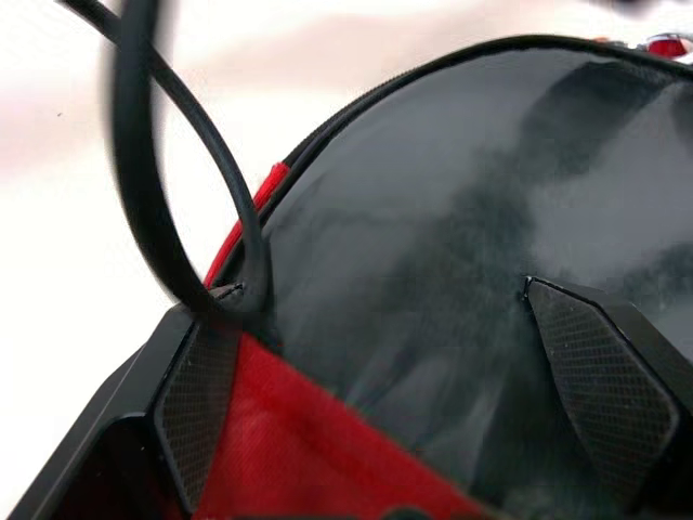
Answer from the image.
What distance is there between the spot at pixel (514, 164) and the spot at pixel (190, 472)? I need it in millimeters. 111 millimeters
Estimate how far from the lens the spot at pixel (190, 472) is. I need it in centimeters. 6.7 centimeters
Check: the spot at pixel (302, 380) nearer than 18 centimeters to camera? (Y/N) Y
